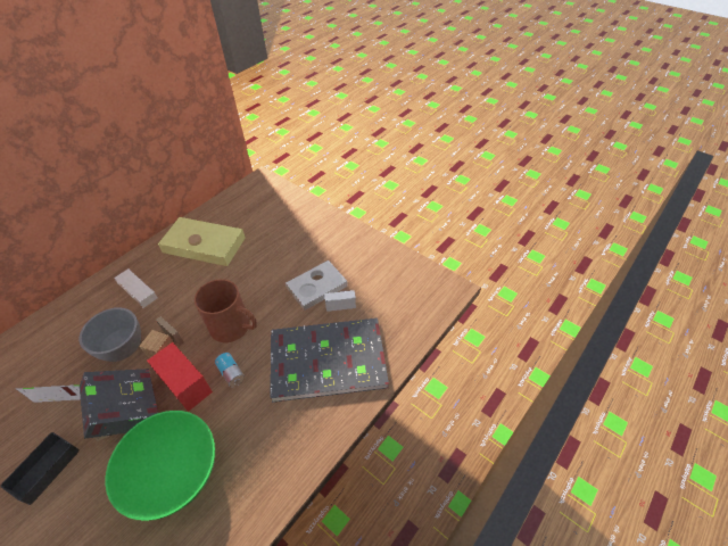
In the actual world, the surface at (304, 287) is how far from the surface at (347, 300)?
0.115m

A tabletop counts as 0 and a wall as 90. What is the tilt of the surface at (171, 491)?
5°

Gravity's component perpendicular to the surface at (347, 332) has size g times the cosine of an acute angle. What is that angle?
0°

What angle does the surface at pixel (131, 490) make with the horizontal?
50°

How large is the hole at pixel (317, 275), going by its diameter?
0.031m

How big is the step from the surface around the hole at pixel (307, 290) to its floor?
0.008m

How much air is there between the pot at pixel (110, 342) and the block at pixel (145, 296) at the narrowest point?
0.044m

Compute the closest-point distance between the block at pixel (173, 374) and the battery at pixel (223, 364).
0.030m

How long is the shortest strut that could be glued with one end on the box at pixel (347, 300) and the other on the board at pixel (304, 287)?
0.013m

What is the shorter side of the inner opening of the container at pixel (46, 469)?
0.048m

